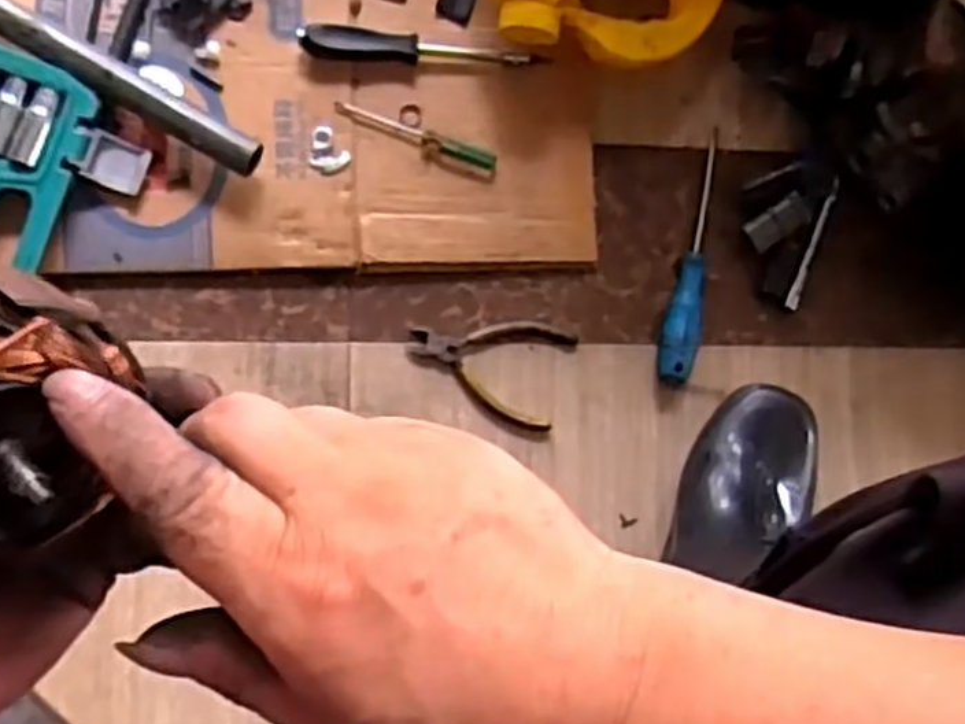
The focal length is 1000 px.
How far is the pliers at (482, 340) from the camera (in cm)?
72.2
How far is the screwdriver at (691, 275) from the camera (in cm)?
73.6
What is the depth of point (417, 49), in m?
0.689
